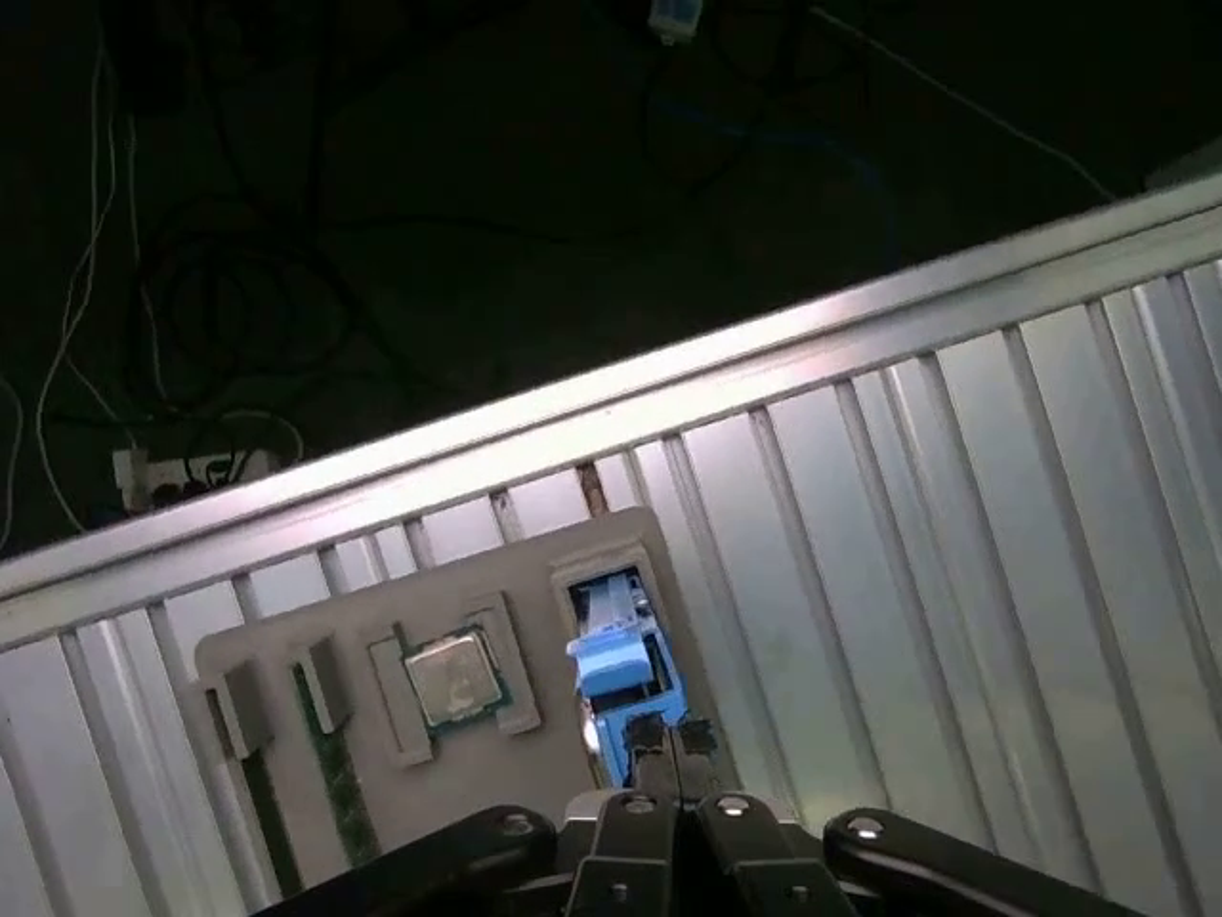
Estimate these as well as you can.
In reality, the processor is thirty-four millimetres wide.
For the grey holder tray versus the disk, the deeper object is the grey holder tray.
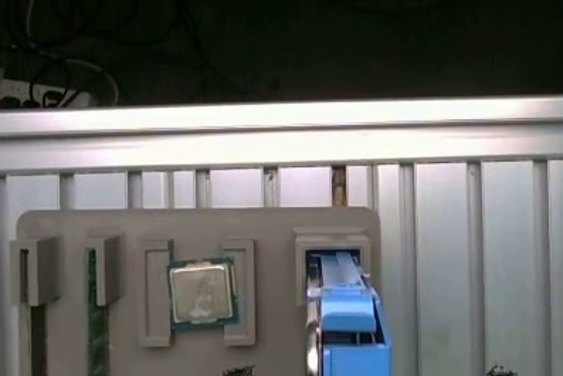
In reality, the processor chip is thirty-six millimetres wide.
